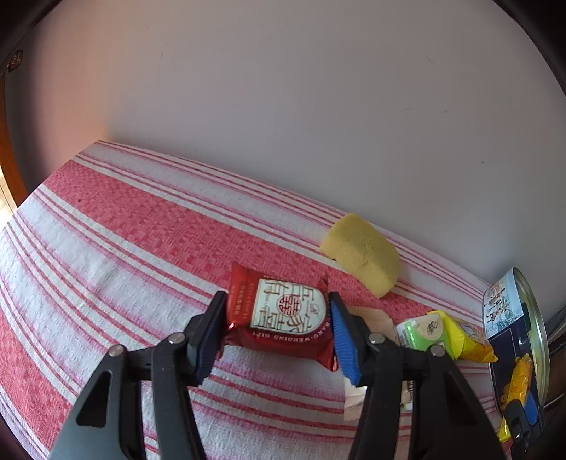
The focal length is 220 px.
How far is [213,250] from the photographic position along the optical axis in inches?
5.70

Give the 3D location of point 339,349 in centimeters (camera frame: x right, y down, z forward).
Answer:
(2.7, 4.7, 8.2)

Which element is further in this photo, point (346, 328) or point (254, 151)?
point (254, 151)

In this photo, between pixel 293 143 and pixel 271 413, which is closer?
pixel 271 413

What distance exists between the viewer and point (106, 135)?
20.9 centimetres

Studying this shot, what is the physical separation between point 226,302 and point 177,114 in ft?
0.67

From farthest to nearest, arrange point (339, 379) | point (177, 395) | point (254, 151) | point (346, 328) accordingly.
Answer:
point (254, 151) → point (339, 379) → point (346, 328) → point (177, 395)

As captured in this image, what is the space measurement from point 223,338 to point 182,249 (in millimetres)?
73

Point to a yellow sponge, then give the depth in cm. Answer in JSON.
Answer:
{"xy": [361, 254], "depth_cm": 14.9}

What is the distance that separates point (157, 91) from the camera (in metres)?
0.17

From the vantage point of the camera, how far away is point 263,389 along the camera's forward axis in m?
0.10

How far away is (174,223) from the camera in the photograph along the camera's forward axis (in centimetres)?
14.9

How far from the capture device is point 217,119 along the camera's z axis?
186 millimetres

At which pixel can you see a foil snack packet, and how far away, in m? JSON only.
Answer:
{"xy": [286, 315], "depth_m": 0.090}

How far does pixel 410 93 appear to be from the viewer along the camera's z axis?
13.0 cm

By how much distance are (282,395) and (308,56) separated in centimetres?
24.2

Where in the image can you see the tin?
[509,318]

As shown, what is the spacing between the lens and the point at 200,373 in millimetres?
62

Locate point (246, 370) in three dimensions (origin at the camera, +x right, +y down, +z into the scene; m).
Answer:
(-0.016, 0.069, 0.100)

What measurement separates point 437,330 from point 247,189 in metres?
0.20

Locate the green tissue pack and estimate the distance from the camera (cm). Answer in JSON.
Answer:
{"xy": [419, 332], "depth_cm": 11.1}
